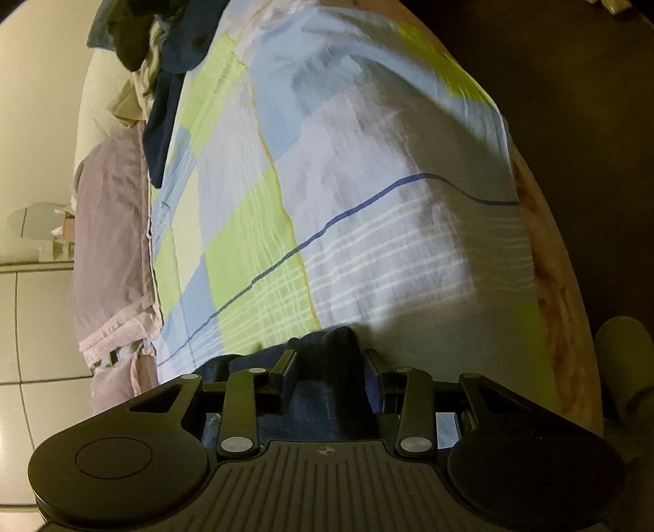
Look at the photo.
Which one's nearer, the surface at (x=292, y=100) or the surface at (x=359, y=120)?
the surface at (x=359, y=120)
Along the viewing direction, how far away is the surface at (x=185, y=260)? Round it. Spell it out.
forty-five centimetres
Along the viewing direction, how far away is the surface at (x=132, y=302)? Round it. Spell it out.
sixty-two centimetres
